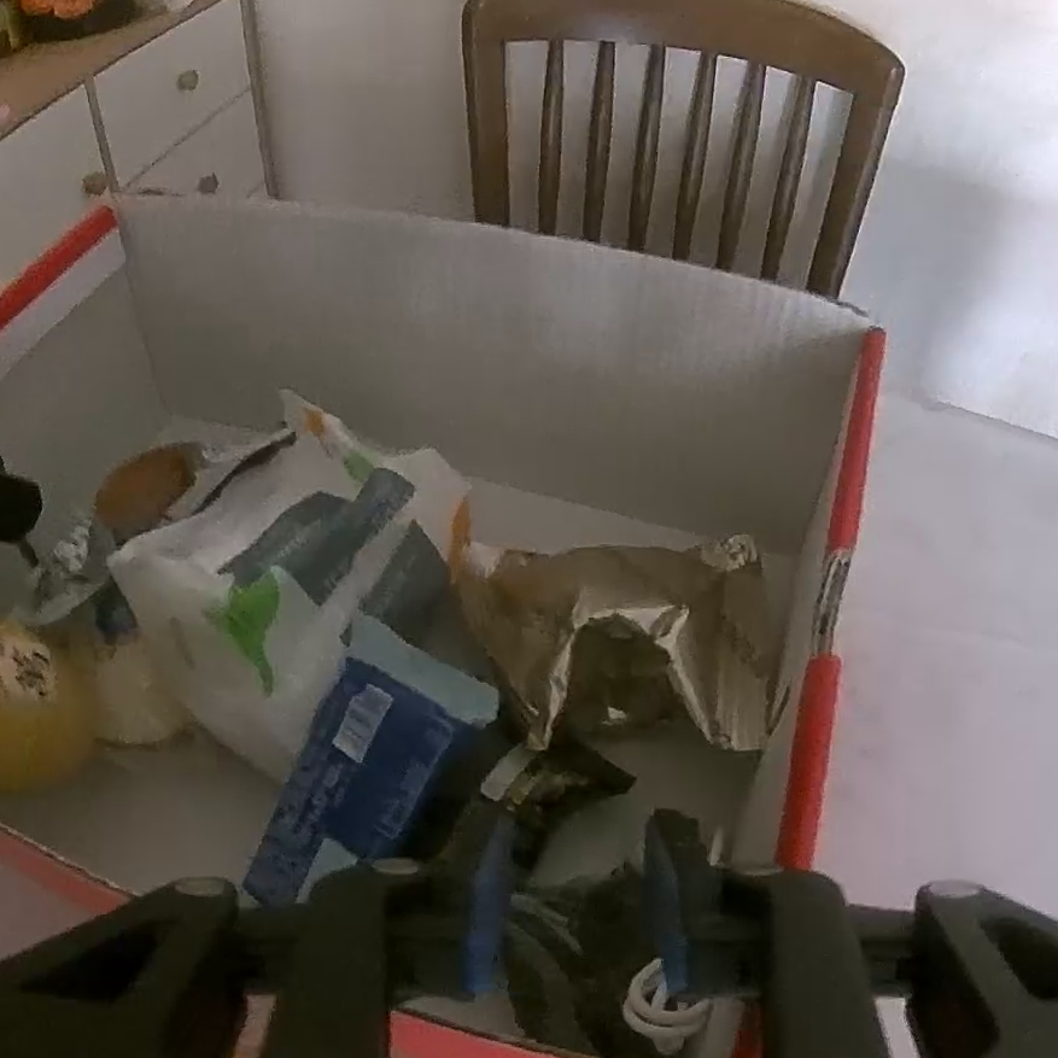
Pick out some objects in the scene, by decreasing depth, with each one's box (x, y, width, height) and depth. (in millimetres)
white drawer cabinet: [129, 93, 136, 105]; 891 mm
gold foil wrapper: [458, 536, 318, 216]; 242 mm
blue packet: [244, 614, 254, 291]; 220 mm
white plastic bag: [109, 393, 359, 386]; 214 mm

